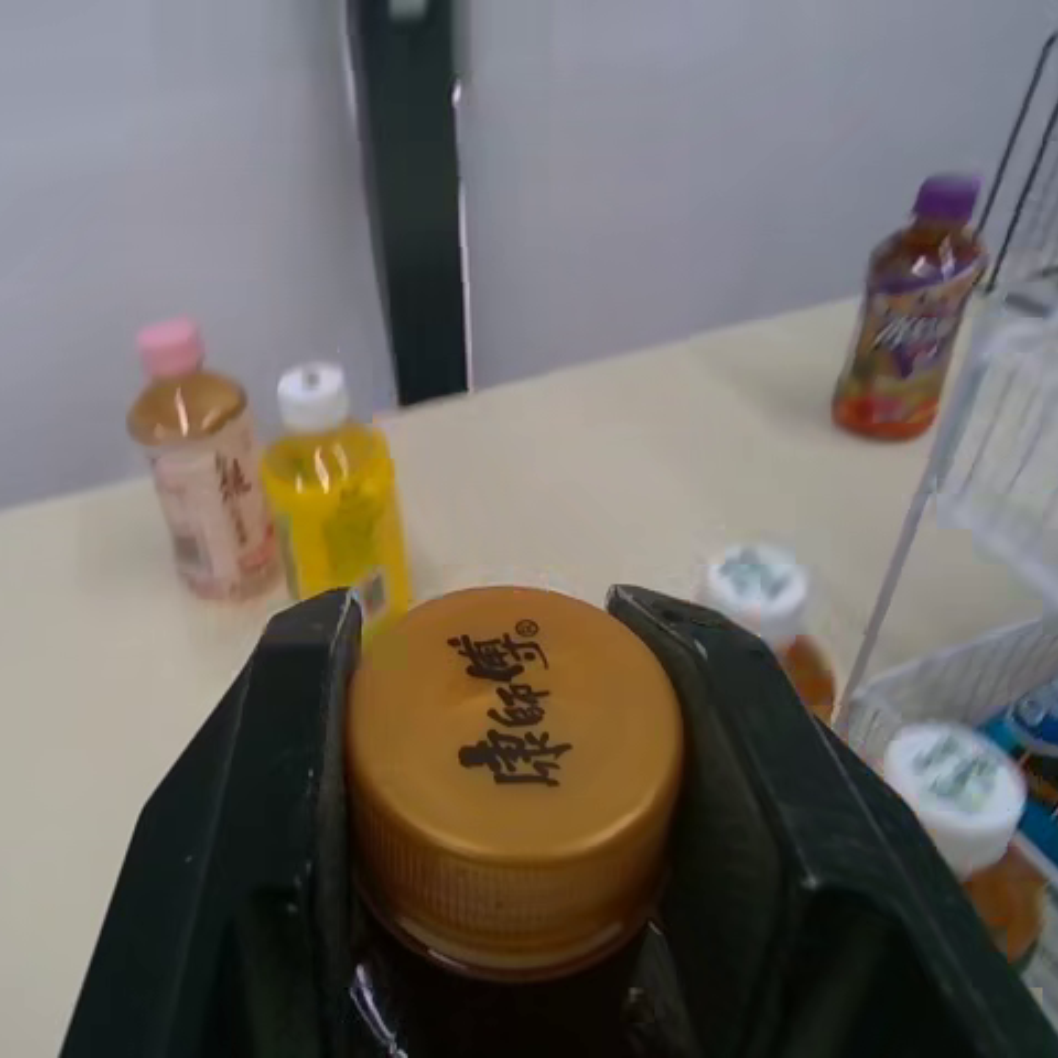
Which would need a bigger patch of clear table to be put down, the purple-capped bottle at [924, 270] or the cap at [512, 717]? Answer: the purple-capped bottle
Would a sticker reading 'bigger of the pair' be misplaced if it went on the cap at [512, 717] rather than the purple-capped bottle at [924, 270]? Answer: yes
If you set aside whichever of the cap at [512, 717] and the purple-capped bottle at [924, 270] is farther from the camera, is the cap at [512, 717] what remains? Answer: yes
Pulled directly away from the camera, would the purple-capped bottle at [924, 270] lead the way ahead of the cap at [512, 717]? Answer: yes
Consider two statements: the purple-capped bottle at [924, 270] is to the right of the cap at [512, 717], and the purple-capped bottle at [924, 270] is to the left of the cap at [512, 717]. Which statement holds, the second claim or the first claim? Answer: the first claim
Zoomed in at the bottom of this image and scrolling up, which of the cap at [512, 717] or the purple-capped bottle at [924, 270] comes into view first? Answer: the cap
